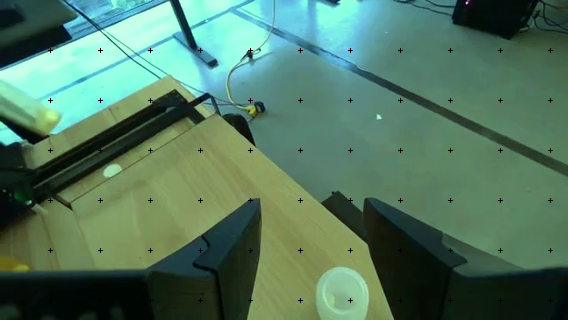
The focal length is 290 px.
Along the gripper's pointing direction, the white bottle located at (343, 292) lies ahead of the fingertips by 4 cm.
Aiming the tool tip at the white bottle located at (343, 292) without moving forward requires 2 cm to the right and 8 cm down.
